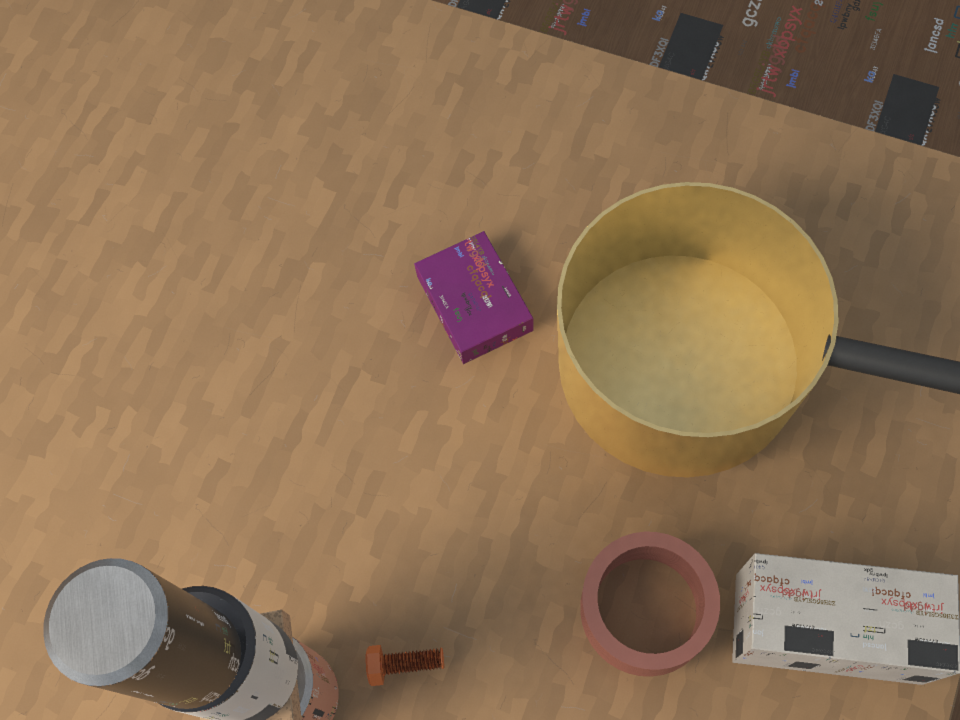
From the camera's viewpoint, the farther of the can at pixel column 140, row 636 and the box at pixel column 474, row 297 is the box.
The estimated depth of the spot at pixel column 714, row 506 from the camera is 876 millimeters.
The distance from the camera to the bolt at pixel column 399, row 662 comes out to 828 millimeters.
In camera coordinates, the spot at pixel column 711, row 616 has a depth of 799 millimeters.
Between the spot at pixel column 558, row 19 and the spot at pixel column 578, row 91, the one that lies farther from the camera is the spot at pixel column 558, row 19.
The range from the camera to the spot at pixel column 162, row 556 is 884 millimeters.
The distance from the camera to the spot at pixel column 257, row 595 comes out to 869 millimeters.
